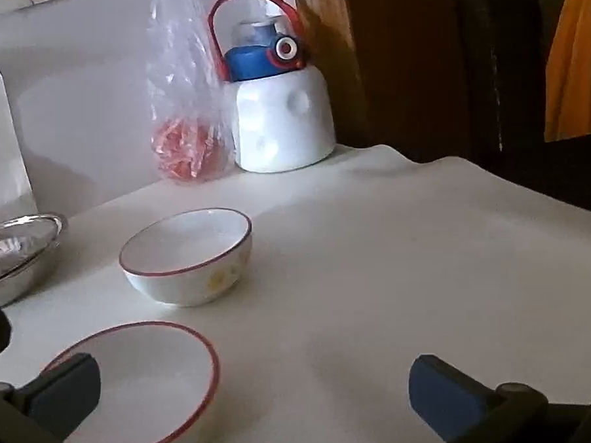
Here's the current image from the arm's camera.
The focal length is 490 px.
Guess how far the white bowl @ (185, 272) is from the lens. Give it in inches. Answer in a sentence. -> In this image, the depth of the white bowl @ (185, 272) is roughly 11 in.
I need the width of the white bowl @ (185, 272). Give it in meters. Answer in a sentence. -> The width across the white bowl @ (185, 272) works out to 0.08 m.
